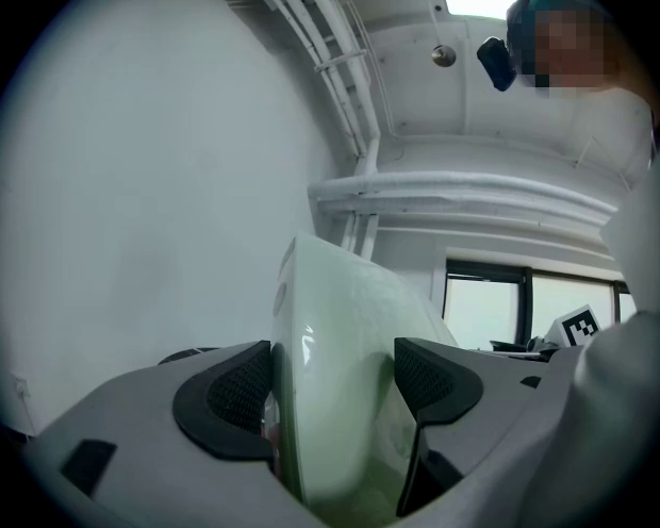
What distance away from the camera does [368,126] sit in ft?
3.905

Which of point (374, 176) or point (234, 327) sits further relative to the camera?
point (374, 176)

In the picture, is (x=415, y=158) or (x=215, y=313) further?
(x=415, y=158)

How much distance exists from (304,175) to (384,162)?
891mm

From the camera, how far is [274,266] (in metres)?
1.072

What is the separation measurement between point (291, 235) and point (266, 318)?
2.068 ft

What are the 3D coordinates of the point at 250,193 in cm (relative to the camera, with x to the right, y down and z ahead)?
(-45.9, -41.1, 83.3)

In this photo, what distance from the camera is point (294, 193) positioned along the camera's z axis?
114.5 centimetres

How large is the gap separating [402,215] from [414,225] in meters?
0.144

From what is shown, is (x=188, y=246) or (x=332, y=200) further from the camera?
(x=332, y=200)

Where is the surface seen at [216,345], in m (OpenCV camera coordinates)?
(-0.622, 0.449, 0.721)

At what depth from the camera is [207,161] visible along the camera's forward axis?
576 mm

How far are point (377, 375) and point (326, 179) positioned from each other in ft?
5.527

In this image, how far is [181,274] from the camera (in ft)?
1.854

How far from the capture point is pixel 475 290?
3.741 ft

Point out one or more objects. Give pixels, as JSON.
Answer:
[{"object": "green box", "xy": [337, 395]}]

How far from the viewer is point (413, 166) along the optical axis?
1.329 meters

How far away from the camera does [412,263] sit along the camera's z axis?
1.248m
